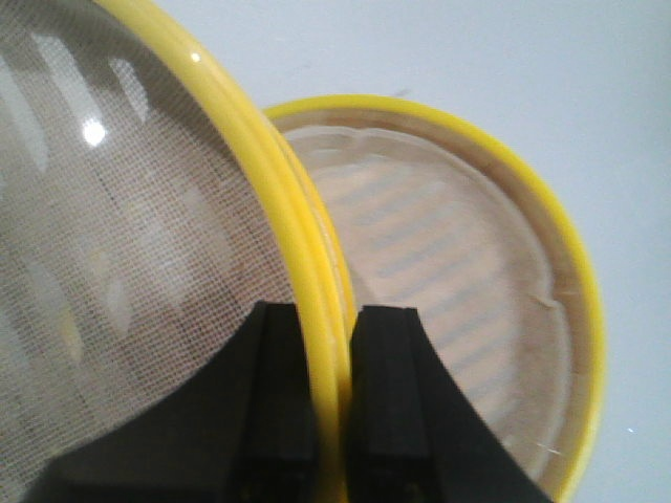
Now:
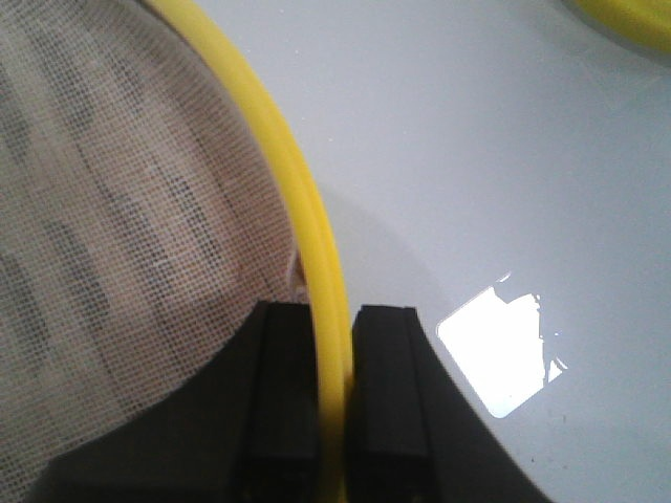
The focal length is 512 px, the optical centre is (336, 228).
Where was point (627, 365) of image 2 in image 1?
out of view
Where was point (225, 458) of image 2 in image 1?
on the gripper
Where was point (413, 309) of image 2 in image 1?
on the gripper
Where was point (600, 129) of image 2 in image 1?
out of view
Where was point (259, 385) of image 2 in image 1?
on the gripper
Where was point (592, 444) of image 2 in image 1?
out of view
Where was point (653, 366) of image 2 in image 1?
out of view
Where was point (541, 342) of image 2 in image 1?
out of view
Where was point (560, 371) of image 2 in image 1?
out of view
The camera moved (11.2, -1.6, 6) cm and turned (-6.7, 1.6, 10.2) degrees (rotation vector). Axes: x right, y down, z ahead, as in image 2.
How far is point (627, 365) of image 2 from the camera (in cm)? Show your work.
Same point in image 1: out of view, so can't triangulate
Depth by eye ≈ 23.8 cm
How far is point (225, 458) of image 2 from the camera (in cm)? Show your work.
Same point in image 1: it moves with the camera, so can't triangulate
Depth by eye ≈ 6.5 cm
